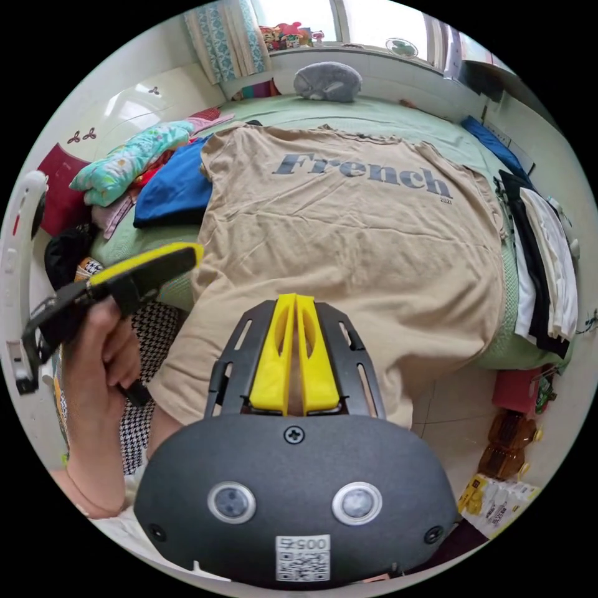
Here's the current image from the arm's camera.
Depth estimate for the spot at pixel <410, 268>, please.
1: 0.194 metres 2: 0.414 metres 3: 0.043 metres 4: 0.091 metres
1
am i right that the spot at pixel <175, 288> is further from camera than the spot at pixel <398, 317>
1: No 2: Yes
2
Work out how far the spot at pixel <193, 175> is from the spot at pixel <398, 317>.
1: 0.970 metres 2: 0.659 metres 3: 0.447 metres
3
